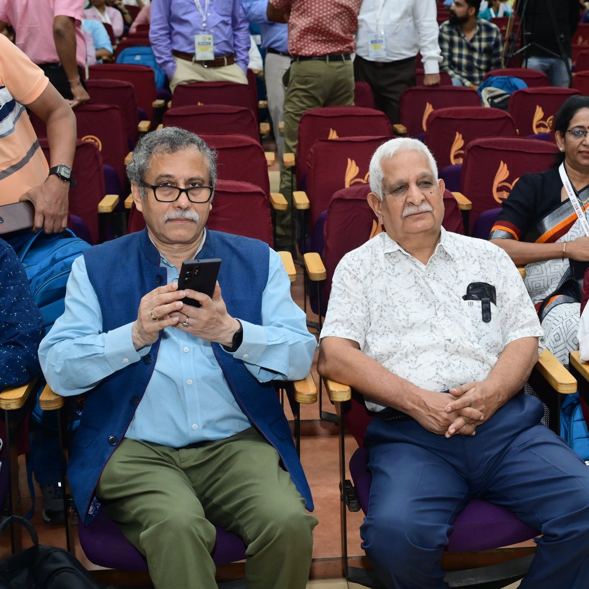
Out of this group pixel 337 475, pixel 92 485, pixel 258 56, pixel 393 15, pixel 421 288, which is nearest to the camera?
pixel 92 485

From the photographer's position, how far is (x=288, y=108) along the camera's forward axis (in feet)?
15.5

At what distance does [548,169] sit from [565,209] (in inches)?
7.6

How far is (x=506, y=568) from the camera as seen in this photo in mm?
2002

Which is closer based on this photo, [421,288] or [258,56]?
[421,288]

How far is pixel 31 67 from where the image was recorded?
2520mm

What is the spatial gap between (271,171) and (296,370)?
4.10 m

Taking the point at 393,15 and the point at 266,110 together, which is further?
the point at 266,110

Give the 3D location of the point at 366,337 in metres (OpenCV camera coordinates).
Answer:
(0.20, 0.12, 2.23)

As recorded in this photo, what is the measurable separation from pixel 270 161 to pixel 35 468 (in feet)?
6.44

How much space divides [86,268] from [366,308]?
77 cm

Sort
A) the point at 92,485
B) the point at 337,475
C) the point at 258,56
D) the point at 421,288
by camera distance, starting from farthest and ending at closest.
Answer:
the point at 258,56 → the point at 337,475 → the point at 421,288 → the point at 92,485

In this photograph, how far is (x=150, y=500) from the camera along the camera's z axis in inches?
72.0

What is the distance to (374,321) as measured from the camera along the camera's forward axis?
2219 mm

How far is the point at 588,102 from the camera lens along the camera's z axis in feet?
9.59

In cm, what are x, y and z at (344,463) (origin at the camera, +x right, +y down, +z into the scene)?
(14, 46, 217)

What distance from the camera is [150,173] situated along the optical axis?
2.06 meters

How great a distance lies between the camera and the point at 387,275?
2.24m

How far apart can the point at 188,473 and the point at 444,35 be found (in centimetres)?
487

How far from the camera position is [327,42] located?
4.71 metres

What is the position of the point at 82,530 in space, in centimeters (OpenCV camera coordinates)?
(-50, 56, 187)

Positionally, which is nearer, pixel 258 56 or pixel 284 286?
pixel 284 286

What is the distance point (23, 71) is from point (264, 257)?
3.40ft
